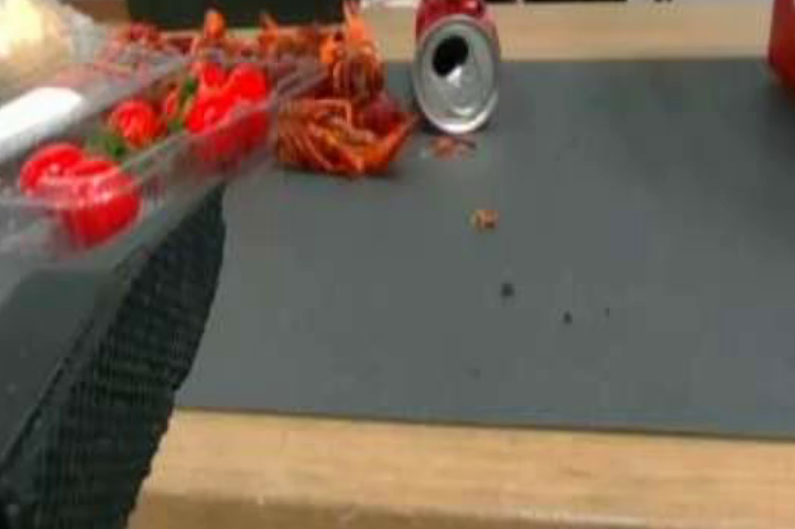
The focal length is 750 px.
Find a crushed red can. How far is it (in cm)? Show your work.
Pixel: (459, 52)
Endpoints: (415, 55), (501, 55)
Apparent size = 501 − 415 = 86 px
Real size ≈ 5.2 cm
Distance from the camera = focal length × real size ÷ apparent size = 750 × 5.2 ÷ 86 = 45.3 cm
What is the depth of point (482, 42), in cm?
44.8
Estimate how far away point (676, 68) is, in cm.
56.0
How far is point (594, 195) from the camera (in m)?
0.365
